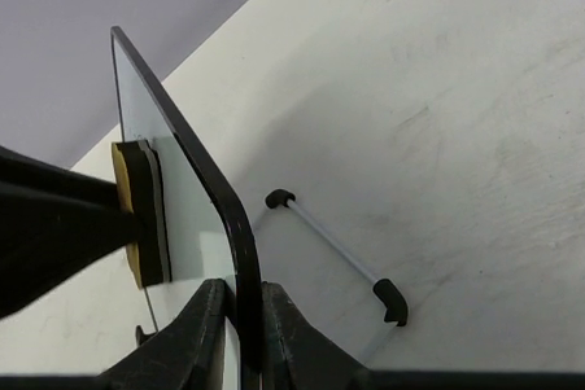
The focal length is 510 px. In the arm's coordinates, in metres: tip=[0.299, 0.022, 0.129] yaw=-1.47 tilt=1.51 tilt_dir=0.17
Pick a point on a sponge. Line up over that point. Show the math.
Sponge: at (138, 176)
Going straight down, the gripper lands at: (233, 285)
Error right in the picture ≈ -0.065 m
Error up in the picture ≈ 0.080 m
Picture right, in the arm's axes = (cos(yaw), sin(yaw)) = (cos(-1.47), sin(-1.47)) = (0.101, -0.995)
Picture up, in the arm's axes = (-sin(yaw), cos(yaw)) = (0.995, 0.101)
Move = error right × picture right + error up × picture up = -0.065 × (0.101, -0.995) + 0.080 × (0.995, 0.101) = (0.073, 0.073) m
Target = tip + move = (0.299, 0.022) + (0.073, 0.073) = (0.372, 0.095) m
Length of the move = √(0.073² + 0.073²) = 0.103 m
Already lined up (within 0.02 m)? 0.103 ≥ 0.02, so no
